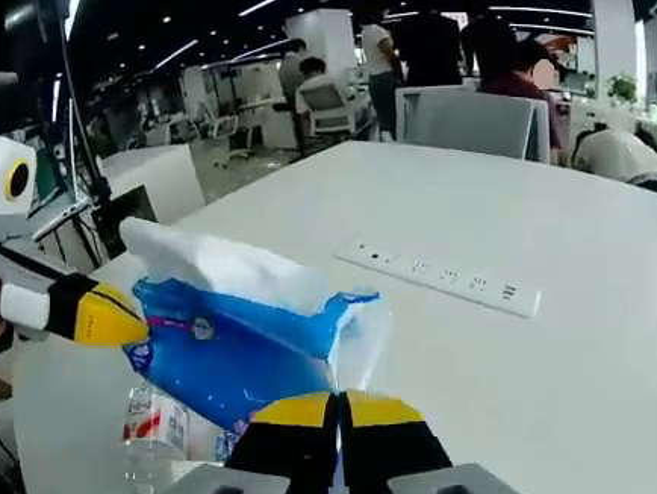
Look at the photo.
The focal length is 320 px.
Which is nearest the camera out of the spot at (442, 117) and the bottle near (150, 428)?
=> Pretty sure it's the bottle near (150, 428).
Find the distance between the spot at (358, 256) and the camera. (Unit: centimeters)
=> Looks like 48.5 centimetres.
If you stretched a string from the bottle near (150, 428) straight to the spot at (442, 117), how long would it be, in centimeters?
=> Close to 119.6 centimetres.
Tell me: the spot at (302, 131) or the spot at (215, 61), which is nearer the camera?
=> The spot at (302, 131) is the nearer one.
